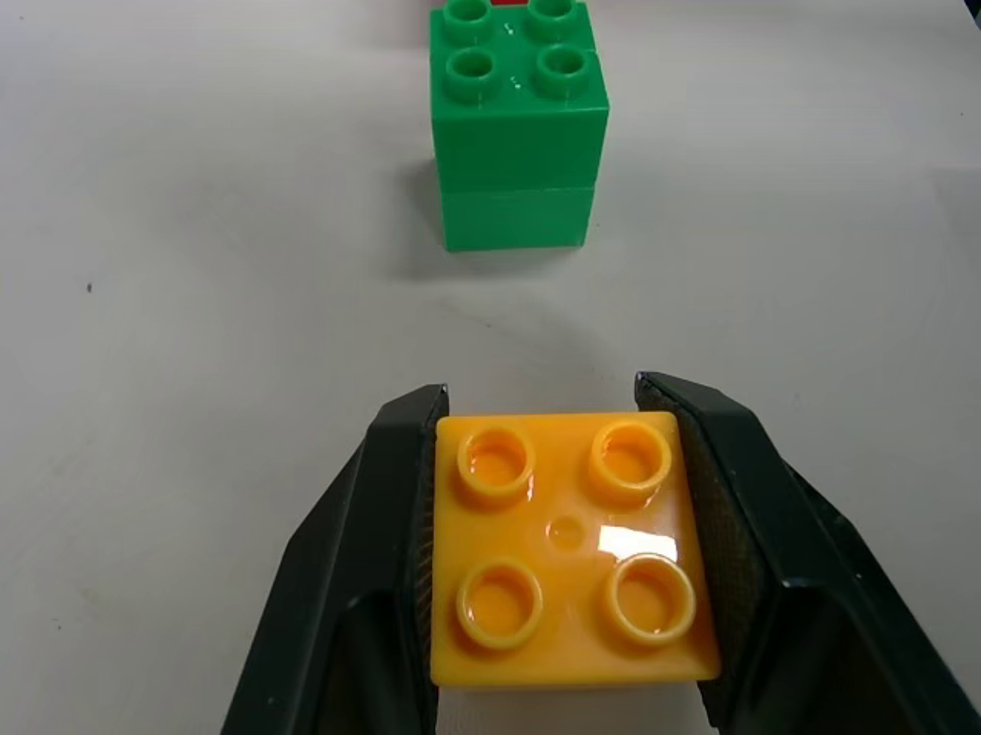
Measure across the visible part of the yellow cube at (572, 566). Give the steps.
Physical size ~ 3.4 cm
Opposite edges: (569, 415), (576, 683)
Apparent size = sqrt((576 - 569)**2 + (683 - 415)**2) = 268 px
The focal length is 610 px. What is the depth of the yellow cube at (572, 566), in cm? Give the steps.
Distance from the camera = focal length * physical size / apparent size = 610 * 3.4 / 268 = 7.7 cm
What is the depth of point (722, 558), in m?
0.068
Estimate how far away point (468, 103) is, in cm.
10.4
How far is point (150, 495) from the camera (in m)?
0.105
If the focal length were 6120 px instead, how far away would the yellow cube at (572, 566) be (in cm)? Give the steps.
Distance from the camera = focal length * physical size / apparent size = 6120 * 3.4 / 268 = 77.6 cm
